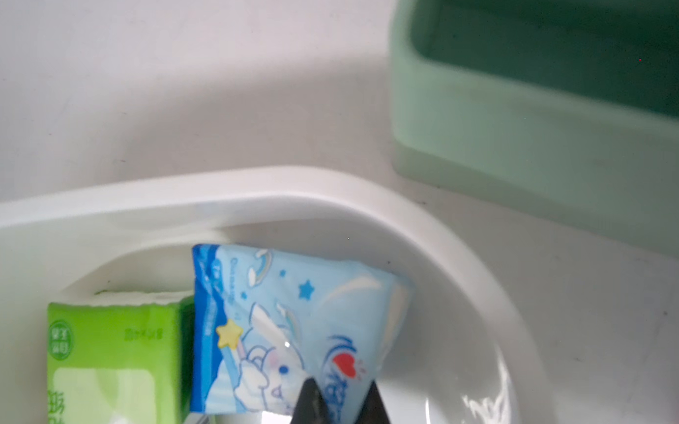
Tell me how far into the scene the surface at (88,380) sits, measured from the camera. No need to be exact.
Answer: 10cm
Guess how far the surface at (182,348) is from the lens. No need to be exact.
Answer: 10cm
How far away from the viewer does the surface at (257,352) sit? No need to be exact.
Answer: 9cm
